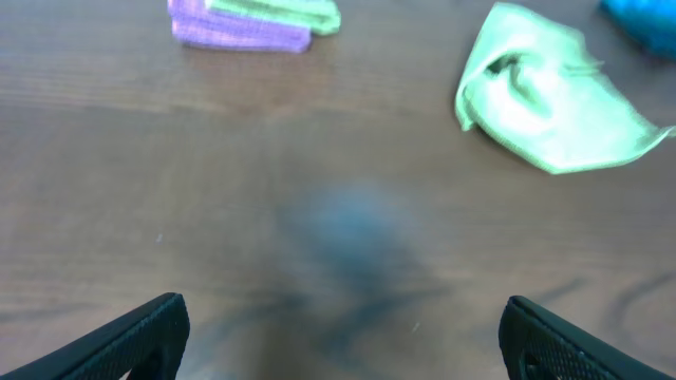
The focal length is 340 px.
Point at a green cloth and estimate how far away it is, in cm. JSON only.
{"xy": [539, 96], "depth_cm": 32.0}
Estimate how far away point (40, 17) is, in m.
0.381
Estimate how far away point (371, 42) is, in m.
0.425
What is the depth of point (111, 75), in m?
0.342
